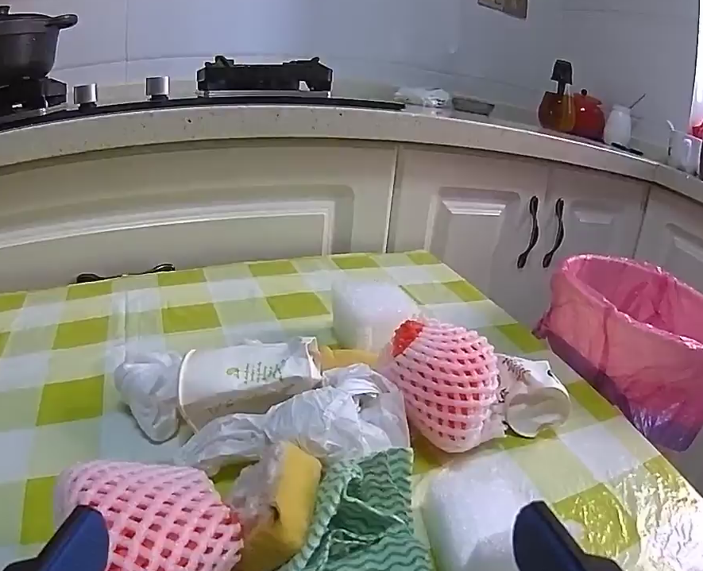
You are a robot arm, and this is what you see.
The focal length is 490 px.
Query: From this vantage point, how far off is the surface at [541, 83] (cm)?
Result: ~134.8 cm
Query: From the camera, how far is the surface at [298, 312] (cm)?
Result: ~50.4 cm
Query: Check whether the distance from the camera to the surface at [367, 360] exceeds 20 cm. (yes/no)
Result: yes
